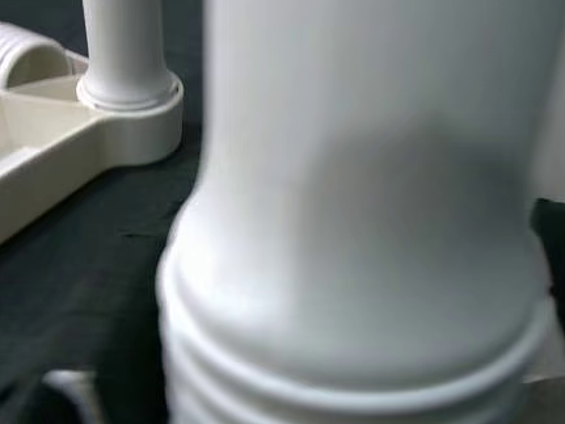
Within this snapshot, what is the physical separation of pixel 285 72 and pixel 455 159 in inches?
0.78

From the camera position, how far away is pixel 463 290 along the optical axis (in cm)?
5.8

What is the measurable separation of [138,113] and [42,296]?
0.331ft

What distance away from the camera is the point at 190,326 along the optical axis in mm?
66

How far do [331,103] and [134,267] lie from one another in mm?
35

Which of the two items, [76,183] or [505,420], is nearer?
[505,420]

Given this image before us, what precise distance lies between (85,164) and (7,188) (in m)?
0.041

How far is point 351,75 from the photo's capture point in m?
0.052

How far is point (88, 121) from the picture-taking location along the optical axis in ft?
0.932

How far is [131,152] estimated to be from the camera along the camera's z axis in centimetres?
29.5

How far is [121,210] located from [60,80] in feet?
0.296

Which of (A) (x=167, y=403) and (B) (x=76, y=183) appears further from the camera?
(B) (x=76, y=183)

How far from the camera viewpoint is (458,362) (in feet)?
0.189

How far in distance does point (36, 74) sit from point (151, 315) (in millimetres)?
294

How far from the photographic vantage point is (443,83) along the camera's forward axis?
52 mm

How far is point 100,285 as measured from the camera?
0.069 metres

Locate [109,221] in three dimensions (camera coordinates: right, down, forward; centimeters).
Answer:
(-8.2, 0.4, 26.9)

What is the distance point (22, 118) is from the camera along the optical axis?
29.0 centimetres

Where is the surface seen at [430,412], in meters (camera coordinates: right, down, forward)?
(0.016, 0.021, 0.058)

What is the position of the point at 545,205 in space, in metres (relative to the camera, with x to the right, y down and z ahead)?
(0.046, -0.001, 0.090)
